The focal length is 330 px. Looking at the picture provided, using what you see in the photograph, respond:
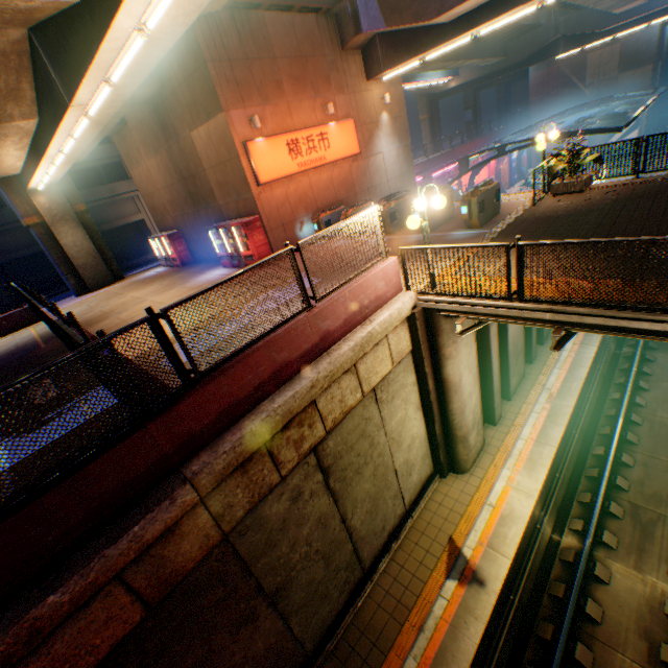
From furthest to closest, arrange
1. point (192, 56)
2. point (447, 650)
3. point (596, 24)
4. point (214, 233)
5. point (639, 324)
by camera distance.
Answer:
point (596, 24)
point (214, 233)
point (192, 56)
point (447, 650)
point (639, 324)

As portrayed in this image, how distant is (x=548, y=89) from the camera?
141 feet

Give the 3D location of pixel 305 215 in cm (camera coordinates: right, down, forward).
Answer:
(-135, -556, 1569)

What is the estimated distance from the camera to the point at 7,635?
3.39 metres

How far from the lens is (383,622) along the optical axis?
777 centimetres

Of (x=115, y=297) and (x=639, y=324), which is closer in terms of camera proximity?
(x=639, y=324)

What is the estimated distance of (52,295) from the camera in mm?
27438

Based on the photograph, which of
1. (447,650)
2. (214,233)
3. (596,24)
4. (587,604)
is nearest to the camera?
(447,650)

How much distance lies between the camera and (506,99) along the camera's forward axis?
61281 mm

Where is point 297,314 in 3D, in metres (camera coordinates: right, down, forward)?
(-0.65, -0.35, 6.06)

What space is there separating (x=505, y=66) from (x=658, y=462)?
43495mm

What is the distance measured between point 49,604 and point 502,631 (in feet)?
29.4

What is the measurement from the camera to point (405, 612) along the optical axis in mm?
7824

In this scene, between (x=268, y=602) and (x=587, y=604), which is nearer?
(x=268, y=602)

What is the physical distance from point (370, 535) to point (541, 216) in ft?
34.9

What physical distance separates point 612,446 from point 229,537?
1207 cm

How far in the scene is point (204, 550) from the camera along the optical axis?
5.06 metres

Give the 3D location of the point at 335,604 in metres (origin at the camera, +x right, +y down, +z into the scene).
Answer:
(0.04, 6.32, 7.80)

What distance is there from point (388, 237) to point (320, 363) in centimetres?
873

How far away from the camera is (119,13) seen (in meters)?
5.38

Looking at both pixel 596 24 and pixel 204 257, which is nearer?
pixel 204 257

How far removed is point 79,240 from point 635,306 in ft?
84.8

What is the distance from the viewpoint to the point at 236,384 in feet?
17.3
